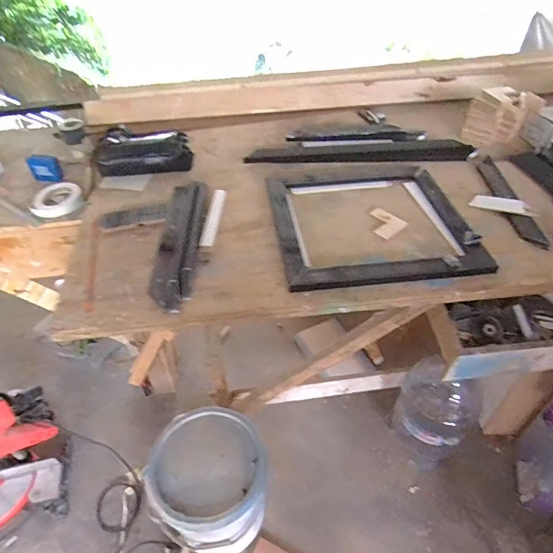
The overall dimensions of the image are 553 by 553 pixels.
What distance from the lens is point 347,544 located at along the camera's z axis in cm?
123.4

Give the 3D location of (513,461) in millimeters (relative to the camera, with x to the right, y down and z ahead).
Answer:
(761, 595, 1372)

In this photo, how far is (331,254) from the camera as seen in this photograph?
100.2cm

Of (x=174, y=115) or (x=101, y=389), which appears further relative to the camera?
(x=101, y=389)

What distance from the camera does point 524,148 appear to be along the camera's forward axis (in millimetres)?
1244

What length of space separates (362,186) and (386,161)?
13.9 centimetres

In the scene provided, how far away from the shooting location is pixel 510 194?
3.639 feet

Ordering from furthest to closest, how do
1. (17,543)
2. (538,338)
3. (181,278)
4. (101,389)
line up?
(101,389), (17,543), (538,338), (181,278)

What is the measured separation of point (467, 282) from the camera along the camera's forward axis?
0.886 meters

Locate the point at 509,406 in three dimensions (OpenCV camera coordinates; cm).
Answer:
(87.2, 48.7, 159.6)

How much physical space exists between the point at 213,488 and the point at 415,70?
1422 millimetres

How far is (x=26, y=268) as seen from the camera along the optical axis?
46.10 inches

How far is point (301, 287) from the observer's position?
859 millimetres

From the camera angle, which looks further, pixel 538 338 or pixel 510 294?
pixel 538 338

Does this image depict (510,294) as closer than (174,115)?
Yes

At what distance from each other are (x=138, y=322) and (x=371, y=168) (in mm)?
787

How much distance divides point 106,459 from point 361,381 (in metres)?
0.872

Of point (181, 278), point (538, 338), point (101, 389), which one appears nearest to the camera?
point (181, 278)

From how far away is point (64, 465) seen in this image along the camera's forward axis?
135.5 centimetres

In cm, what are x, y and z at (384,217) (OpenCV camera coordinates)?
(25.9, -14.1, 102.4)

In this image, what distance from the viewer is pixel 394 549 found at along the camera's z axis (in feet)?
4.016

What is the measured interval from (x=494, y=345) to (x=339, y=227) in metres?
0.454

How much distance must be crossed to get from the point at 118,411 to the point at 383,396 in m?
0.956
